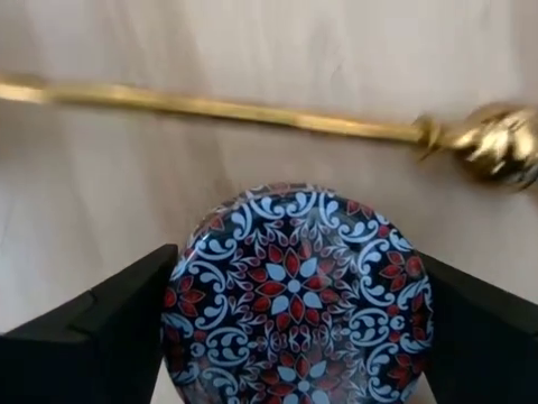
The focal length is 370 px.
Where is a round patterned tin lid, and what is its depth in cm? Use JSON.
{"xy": [297, 326], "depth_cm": 8.0}
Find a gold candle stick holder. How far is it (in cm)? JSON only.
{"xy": [521, 147], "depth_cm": 8.6}
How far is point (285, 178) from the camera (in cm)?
11.2
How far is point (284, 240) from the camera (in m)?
0.079
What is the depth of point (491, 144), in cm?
8.7
